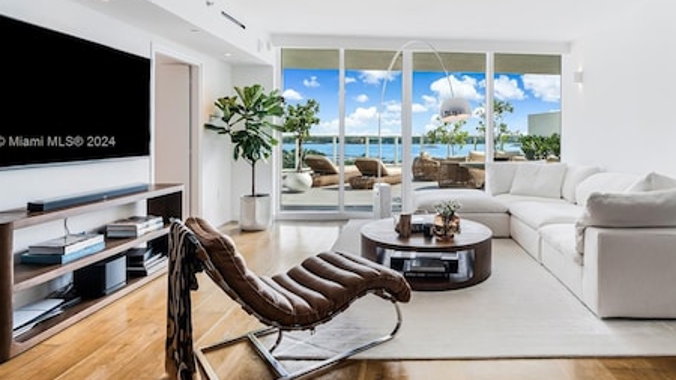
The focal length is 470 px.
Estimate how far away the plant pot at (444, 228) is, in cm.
379.1
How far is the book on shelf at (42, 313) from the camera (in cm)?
282.0
